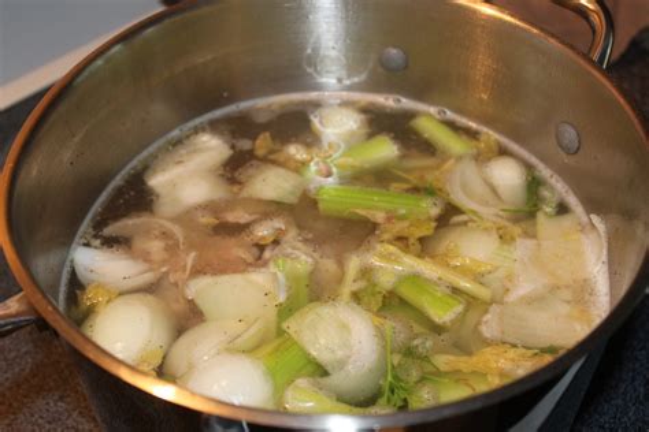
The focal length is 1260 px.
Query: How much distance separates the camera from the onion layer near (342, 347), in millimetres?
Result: 568 mm.
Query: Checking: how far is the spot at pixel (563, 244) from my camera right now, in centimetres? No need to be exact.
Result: 66 cm.
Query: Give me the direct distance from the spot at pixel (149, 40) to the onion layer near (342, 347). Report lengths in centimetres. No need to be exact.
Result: 22 cm.
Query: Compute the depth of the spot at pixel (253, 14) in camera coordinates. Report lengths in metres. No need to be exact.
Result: 0.71 m.
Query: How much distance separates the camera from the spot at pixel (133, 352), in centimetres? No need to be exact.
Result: 60 cm.
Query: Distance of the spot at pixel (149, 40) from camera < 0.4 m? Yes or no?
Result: No.
